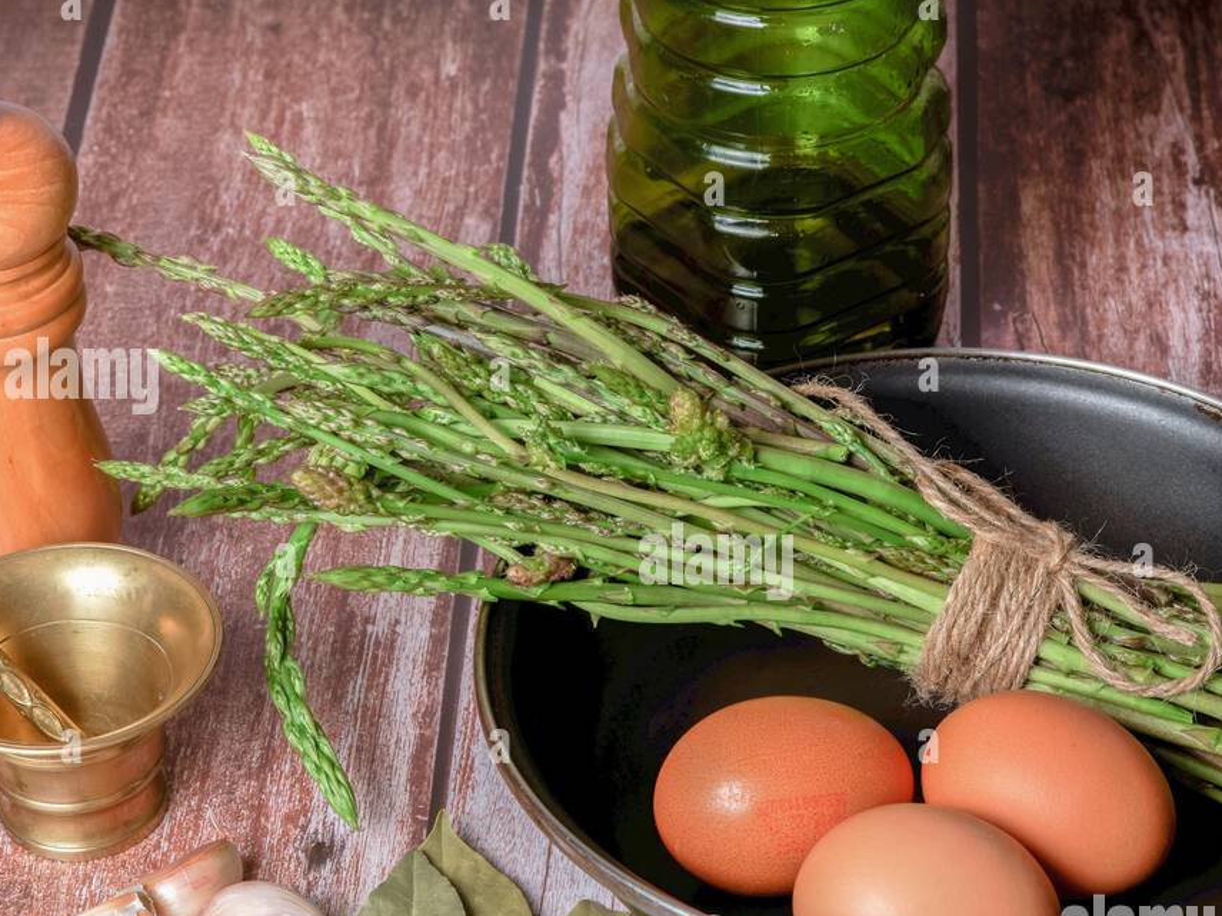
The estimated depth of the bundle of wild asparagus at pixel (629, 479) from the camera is 74.2 cm.
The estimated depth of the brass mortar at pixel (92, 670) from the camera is 74.3 cm.
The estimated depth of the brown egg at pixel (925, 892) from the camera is 66.5 cm.
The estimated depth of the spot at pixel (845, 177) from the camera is 85.5 cm.
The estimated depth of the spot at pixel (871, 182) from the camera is 85.7 cm.
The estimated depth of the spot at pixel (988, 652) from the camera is 73.1 cm.
